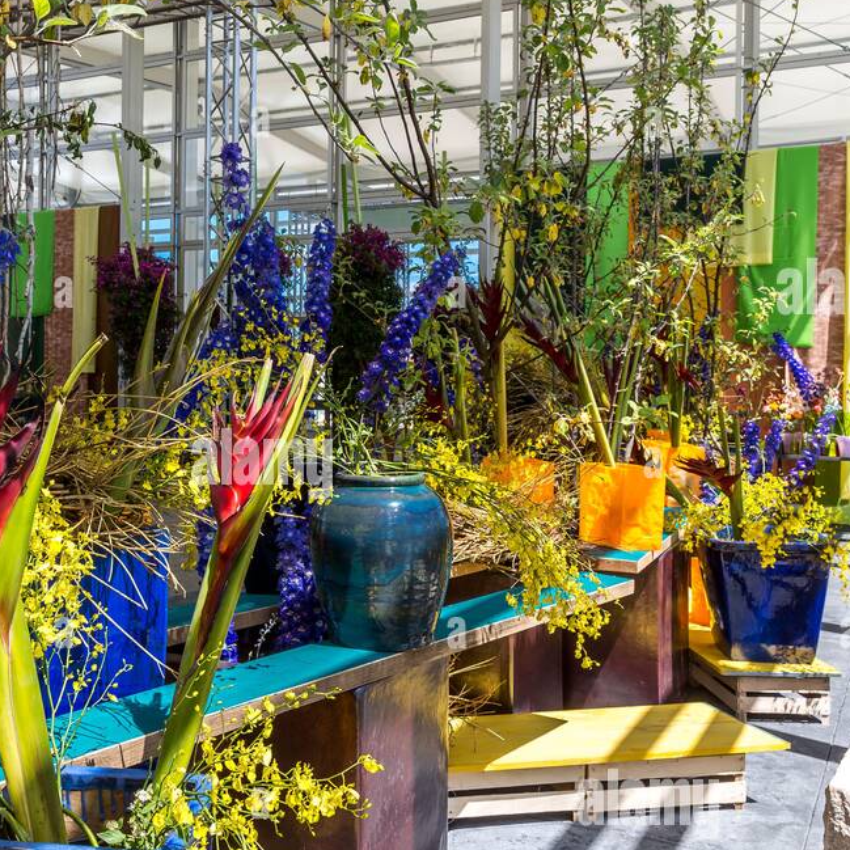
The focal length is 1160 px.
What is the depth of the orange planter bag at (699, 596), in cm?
486.5
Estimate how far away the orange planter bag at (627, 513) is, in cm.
343.0
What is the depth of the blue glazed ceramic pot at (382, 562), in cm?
208.8
